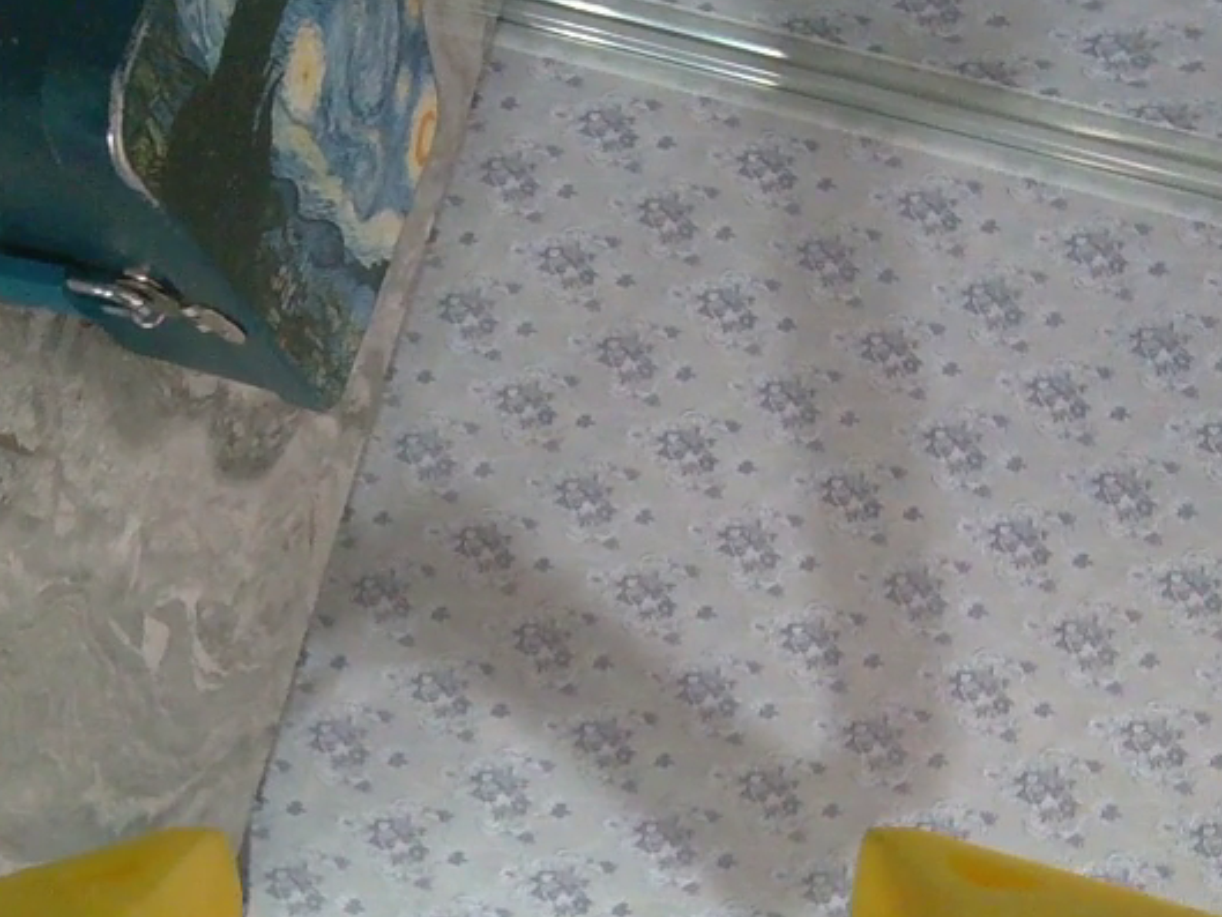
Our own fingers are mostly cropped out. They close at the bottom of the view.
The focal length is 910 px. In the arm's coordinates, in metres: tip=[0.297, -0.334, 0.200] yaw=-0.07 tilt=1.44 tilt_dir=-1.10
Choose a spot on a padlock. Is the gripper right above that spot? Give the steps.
Padlock: pixel (132, 299)
Spot straight below the gripper: left of the picture
Gap right in the picture: about 0.084 m
Gap up in the picture: about -0.135 m
Picture right, in the arm's axes = (cos(yaw), sin(yaw)) = (cos(-0.07), sin(-0.07)) = (0.998, -0.070)
Picture up, in the arm's axes = (-sin(yaw), cos(yaw)) = (0.070, 0.998)
Move = gap right * picture right + gap up * picture up = 0.084 * (0.998, -0.070) + (-0.135) * (0.070, 0.998) = (0.074, -0.141) m
Target = tip + move = (0.297, -0.334) + (0.074, -0.141) = (0.371, -0.475) m
Length of the move = sqrt(0.074^2 + (-0.141)^2) = 0.159 m
Lined up (within 0.02 m)? 0.159 >= 0.02, so no
